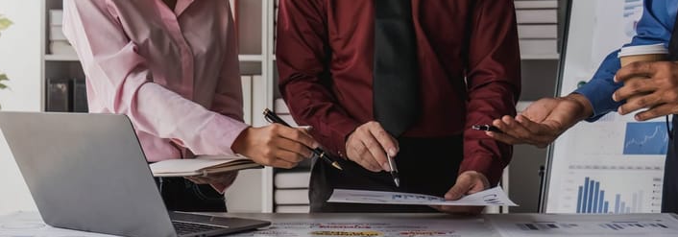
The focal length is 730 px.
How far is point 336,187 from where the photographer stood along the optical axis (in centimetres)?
169

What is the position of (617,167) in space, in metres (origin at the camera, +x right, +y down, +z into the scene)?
(1.01, 0.18, 2.66)

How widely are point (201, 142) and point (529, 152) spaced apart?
2471mm

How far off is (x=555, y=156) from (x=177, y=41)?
1793mm

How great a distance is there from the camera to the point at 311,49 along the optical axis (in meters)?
1.71

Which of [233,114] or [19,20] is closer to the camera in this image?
[233,114]

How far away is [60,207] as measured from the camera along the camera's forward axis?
1.08 m

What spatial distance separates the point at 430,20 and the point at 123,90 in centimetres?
75

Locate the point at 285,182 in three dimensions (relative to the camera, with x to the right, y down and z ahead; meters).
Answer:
(-0.22, 0.27, 3.04)

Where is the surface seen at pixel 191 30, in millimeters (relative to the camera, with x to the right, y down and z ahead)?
(-328, -196, 1605)

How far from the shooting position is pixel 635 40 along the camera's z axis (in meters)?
1.65

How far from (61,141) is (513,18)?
3.73 feet

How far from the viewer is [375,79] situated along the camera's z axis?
1.67 m

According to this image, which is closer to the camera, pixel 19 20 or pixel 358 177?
pixel 358 177

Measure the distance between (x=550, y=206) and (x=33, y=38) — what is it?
236 centimetres

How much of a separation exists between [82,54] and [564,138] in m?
1.96

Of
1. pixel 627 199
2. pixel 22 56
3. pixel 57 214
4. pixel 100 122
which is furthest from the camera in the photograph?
pixel 22 56

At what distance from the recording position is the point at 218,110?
5.43ft

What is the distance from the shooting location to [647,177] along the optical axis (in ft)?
8.50

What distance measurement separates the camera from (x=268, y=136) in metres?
1.14

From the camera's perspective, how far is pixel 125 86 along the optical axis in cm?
131

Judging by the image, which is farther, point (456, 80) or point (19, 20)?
point (19, 20)

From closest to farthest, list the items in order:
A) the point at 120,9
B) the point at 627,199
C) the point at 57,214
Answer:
the point at 57,214, the point at 120,9, the point at 627,199
